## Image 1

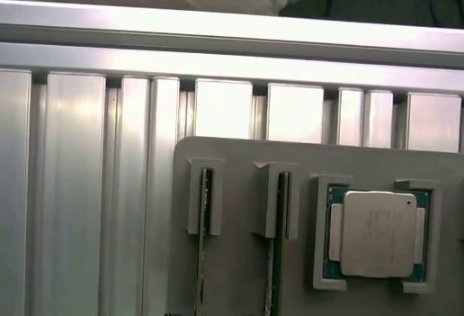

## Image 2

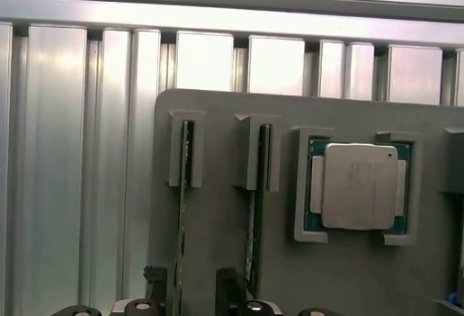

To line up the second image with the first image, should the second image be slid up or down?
down

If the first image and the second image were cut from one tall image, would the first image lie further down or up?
up

